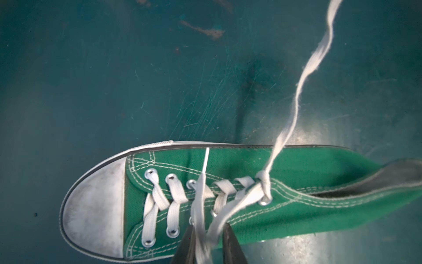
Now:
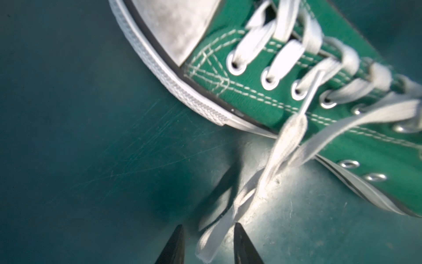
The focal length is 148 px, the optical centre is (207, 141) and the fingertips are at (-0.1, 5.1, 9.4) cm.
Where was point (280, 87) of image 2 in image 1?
[183, 231]
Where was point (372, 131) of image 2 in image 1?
[254, 211]
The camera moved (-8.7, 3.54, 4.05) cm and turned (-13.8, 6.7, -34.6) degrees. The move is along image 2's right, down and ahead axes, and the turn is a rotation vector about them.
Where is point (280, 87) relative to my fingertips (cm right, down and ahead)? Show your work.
In image 1: (183, 231)
Lens distortion: small
With the camera's turn undone = (183, 231) rotated by (13.8, -6.7, 34.6) degrees = (134, 160)
Shift in x = 134 − 280 = -146 px
Pixels from centre = 134 − 207 = -73 px
Depth = (focal length × move right − pixels from centre × move ahead) ÷ shift = (148 × (-8.7) − (-73) × 4.05) ÷ (-146) = (-1287.6 − (-295.65)) ÷ (-146) = -991.95 ÷ (-146) = 6.8 cm
Right of the camera ≈ 3.3 cm
Down from the camera ≈ -2.3 cm
From the fingertips = (right, down, depth) − fingertips = (3.3, -2.3, 6.8) − (-0.1, 5.1, 9.4) = (3.4, -7.4, -2.6) cm
Between the fingers? no
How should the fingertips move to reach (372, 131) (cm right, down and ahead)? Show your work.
In image 1: (254, 211)
Lens distortion: small
With the camera's turn undone = (254, 211) rotated by (13.8, -6.7, 34.6) degrees = (200, 180)
Shift in x = 200 − 372 = -172 px
Pixels from centre = 200 − 207 = -7 px
Depth = (focal length × move right − pixels from centre × move ahead) ÷ shift = (148 × (-8.7) − (-7) × 4.05) ÷ (-172) = (-1287.6 − (-28.35)) ÷ (-172) = -1259.25 ÷ (-172) = 7.3 cm
Right of the camera = (x − centre x) × depth ÷ focal length = (372 − 207) × 7.3 ÷ 148 = 8.1 cm
Down from the camera = (y − centre y) × depth ÷ focal length = (131 − 141) × 7.3 ÷ 148 = -0.5 cm
From the fingertips = (right, down, depth) − fingertips = (8.1, -0.5, 7.3) − (-0.1, 5.1, 9.4) = (8.2, -5.6, -2.1) cm
Between the fingers? no
